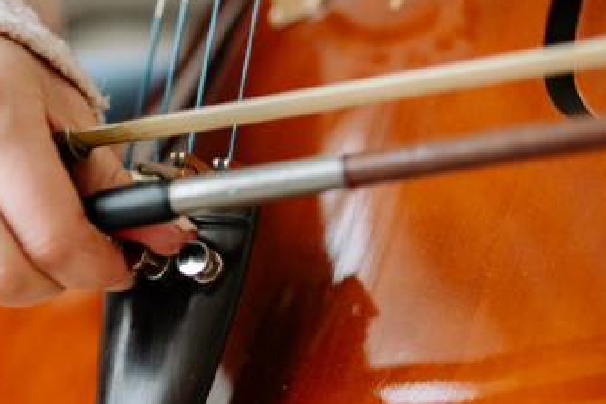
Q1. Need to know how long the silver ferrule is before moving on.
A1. About 54 mm

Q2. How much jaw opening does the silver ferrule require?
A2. About 11 mm

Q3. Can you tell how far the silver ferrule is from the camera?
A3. About 328 mm

